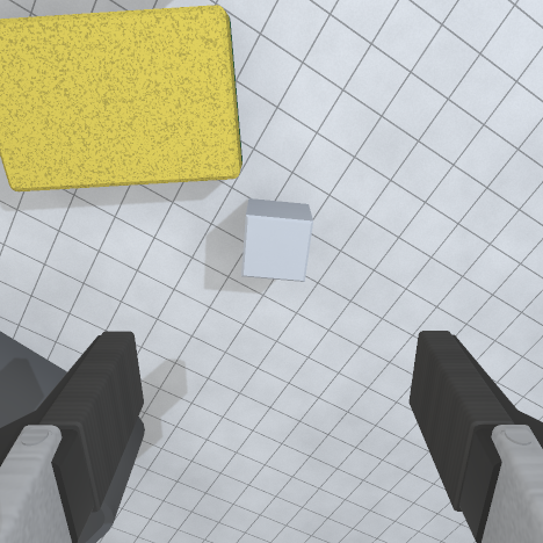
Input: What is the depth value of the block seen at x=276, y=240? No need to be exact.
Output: The distance from the camera to the block seen at x=276, y=240 is 21cm.
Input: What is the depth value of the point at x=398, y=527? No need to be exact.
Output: The distance from the camera to the point at x=398, y=527 is 34cm.
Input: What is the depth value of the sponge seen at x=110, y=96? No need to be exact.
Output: The distance from the camera to the sponge seen at x=110, y=96 is 19cm.
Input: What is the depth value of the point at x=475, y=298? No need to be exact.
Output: The distance from the camera to the point at x=475, y=298 is 26cm.
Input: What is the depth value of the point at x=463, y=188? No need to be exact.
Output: The distance from the camera to the point at x=463, y=188 is 24cm.
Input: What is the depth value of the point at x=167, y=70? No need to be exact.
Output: The distance from the camera to the point at x=167, y=70 is 19cm.
